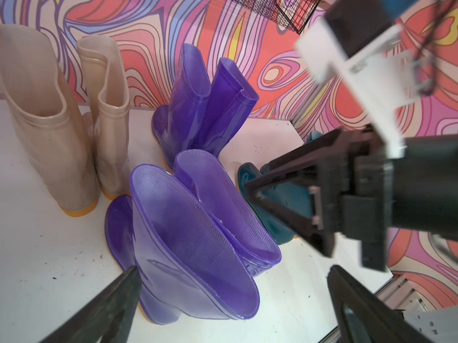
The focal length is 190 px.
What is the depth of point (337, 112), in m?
0.83
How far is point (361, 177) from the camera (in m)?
0.10
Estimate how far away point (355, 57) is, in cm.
11.5
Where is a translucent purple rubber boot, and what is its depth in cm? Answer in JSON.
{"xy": [199, 170], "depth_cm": 24.9}
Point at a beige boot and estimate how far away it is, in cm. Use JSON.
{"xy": [46, 118], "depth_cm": 19.3}
